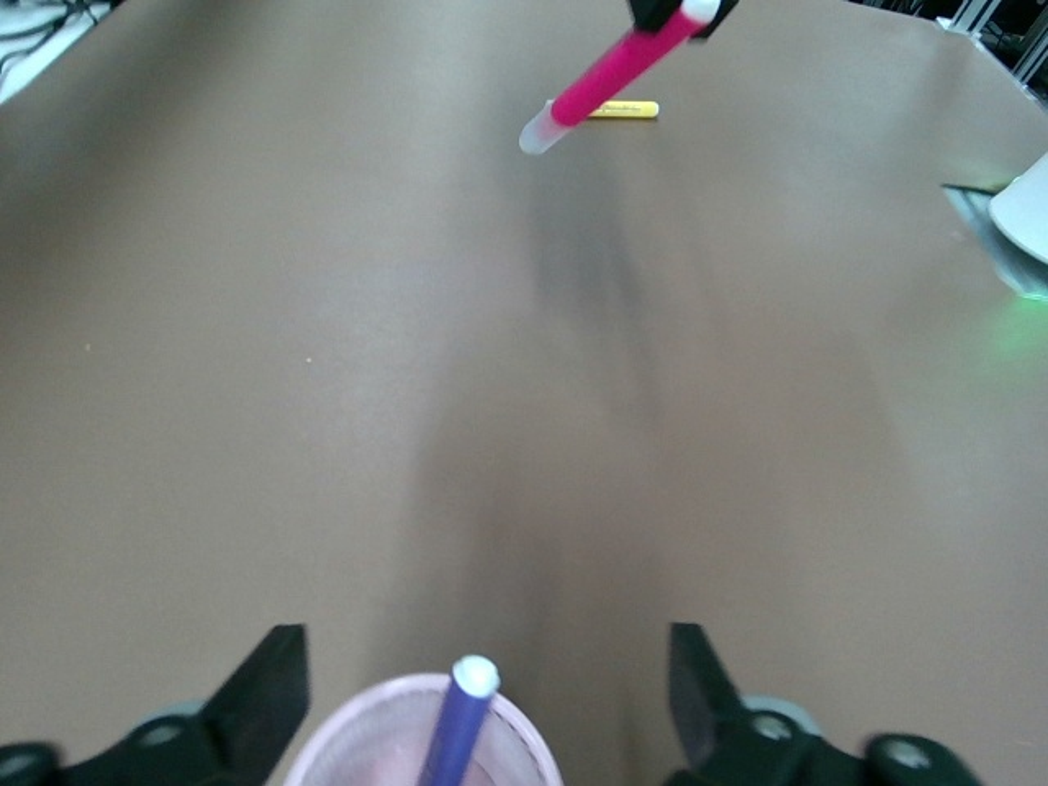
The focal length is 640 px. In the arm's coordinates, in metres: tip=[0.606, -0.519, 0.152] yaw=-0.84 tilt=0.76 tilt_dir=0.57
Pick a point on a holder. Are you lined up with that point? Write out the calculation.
Holder: pixel (352, 745)
Where the gripper would land if lowered straight down: (484, 655)
Offset right in the image ≈ -0.040 m
Offset up in the image ≈ -0.011 m
Image right, in the arm's axes = (cos(yaw), sin(yaw)) = (cos(-0.84), sin(-0.84)) = (0.667, -0.745)
Image up, in the arm's axes = (-sin(yaw), cos(yaw)) = (0.745, 0.667)
Move = offset right * image right + offset up * image up = -0.040 * (0.667, -0.745) + (-0.011) * (0.745, 0.667) = (-0.035, 0.022) m
Target = tip + move = (0.606, -0.519) + (-0.035, 0.022) = (0.571, -0.497) m
Distance to move = sqrt((-0.035)^2 + 0.022^2) = 0.041 m
Lined up (within 0.02 m)? 0.041 >= 0.02, so no
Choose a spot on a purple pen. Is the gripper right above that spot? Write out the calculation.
Purple pen: pixel (460, 727)
Where the gripper would land if lowered straight down: (484, 655)
Offset right in the image ≈ -0.005 m
Offset up in the image ≈ -0.016 m
Image right, in the arm's axes = (cos(yaw), sin(yaw)) = (cos(-0.84), sin(-0.84)) = (0.667, -0.745)
Image up, in the arm's axes = (-sin(yaw), cos(yaw)) = (0.745, 0.667)
Move = offset right * image right + offset up * image up = -0.005 * (0.667, -0.745) + (-0.016) * (0.745, 0.667) = (-0.015, -0.007) m
Target = tip + move = (0.606, -0.519) + (-0.015, -0.007) = (0.591, -0.526) m
Distance to move = sqrt((-0.015)^2 + (-0.007)^2) = 0.017 m
Lined up (within 0.02 m)? 0.017 < 0.02, so yes
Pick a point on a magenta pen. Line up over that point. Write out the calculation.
Magenta pen: pixel (611, 79)
Where the gripper would land if lowered straight down: (484, 655)
Offset right in the image ≈ 0.051 m
Offset up in the image ≈ 0.266 m
Image right, in the arm's axes = (cos(yaw), sin(yaw)) = (cos(-0.84), sin(-0.84)) = (0.667, -0.745)
Image up, in the arm's axes = (-sin(yaw), cos(yaw)) = (0.745, 0.667)
Move = offset right * image right + offset up * image up = 0.051 * (0.667, -0.745) + 0.266 * (0.745, 0.667) = (0.232, 0.139) m
Target = tip + move = (0.606, -0.519) + (0.232, 0.139) = (0.838, -0.380) m
Distance to move = sqrt(0.232^2 + 0.139^2) = 0.270 m
Lined up already (within 0.02 m)? 0.270 >= 0.02, so no
